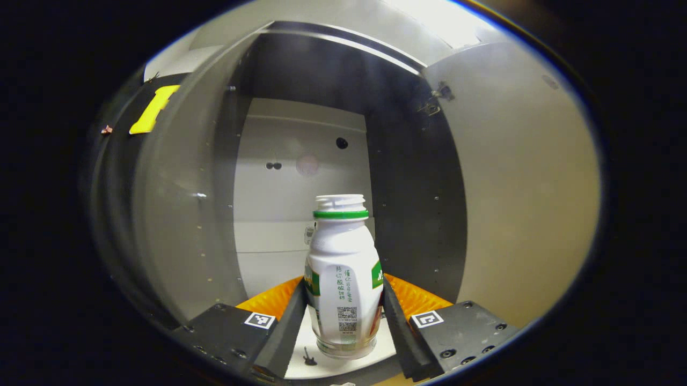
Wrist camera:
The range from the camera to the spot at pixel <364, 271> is 3.9 in.
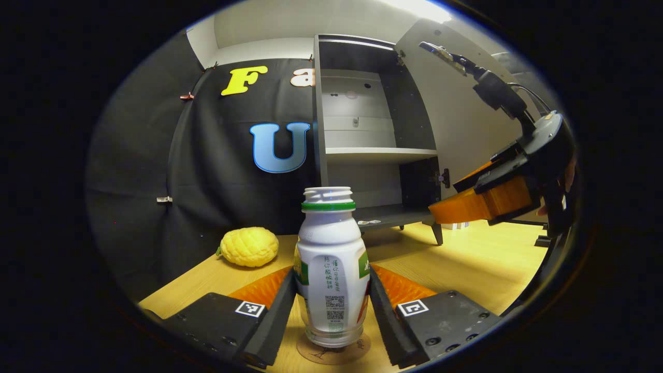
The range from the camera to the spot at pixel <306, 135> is 32.4 in.
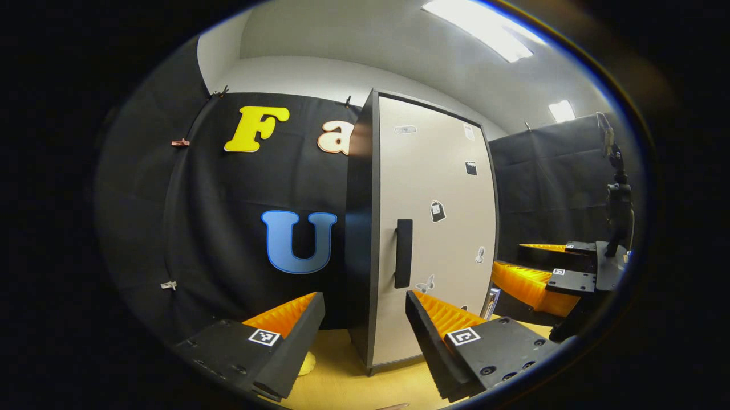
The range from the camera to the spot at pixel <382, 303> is 12.3 in.
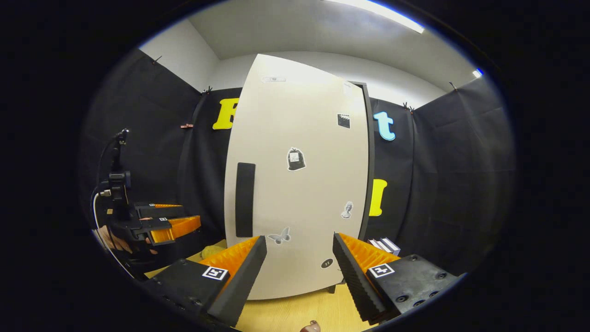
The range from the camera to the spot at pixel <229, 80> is 41.8 in.
